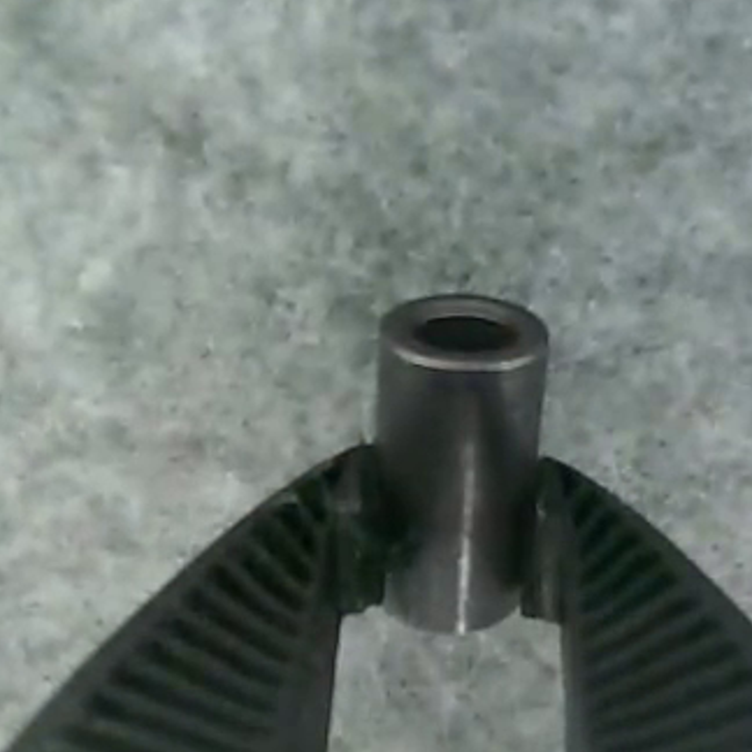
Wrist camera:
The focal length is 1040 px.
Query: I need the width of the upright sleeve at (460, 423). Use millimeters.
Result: 18 millimeters
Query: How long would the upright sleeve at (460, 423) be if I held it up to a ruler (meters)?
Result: 0.04 meters
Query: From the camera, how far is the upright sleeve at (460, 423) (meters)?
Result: 0.11 meters
